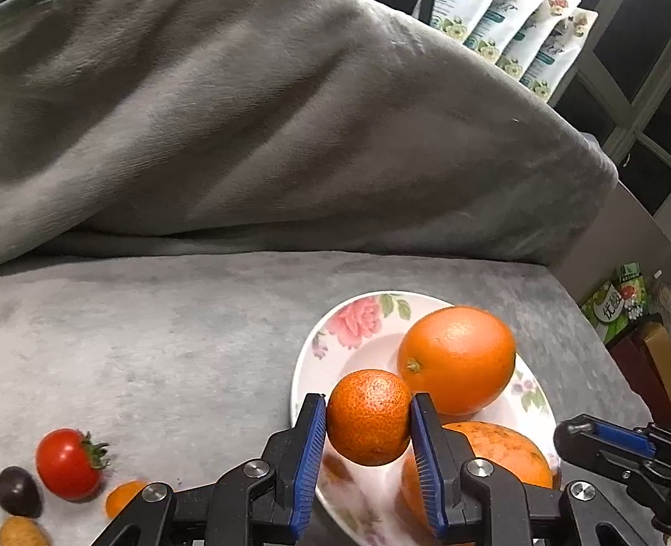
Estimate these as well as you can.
Q1. Is it pixel (619, 344) or pixel (325, 114) that's farther from the camera?
A1. pixel (619, 344)

Q2. Which is nearer to the camera, would you say: pixel (552, 404) or pixel (292, 368)?
A2. pixel (292, 368)

Q3. I'm trying to tell which is farther from the camera, pixel (89, 279) or pixel (363, 430).
A3. pixel (89, 279)

Q4. So how far away from us is pixel (258, 162) in this picture?
A4. 0.205 m

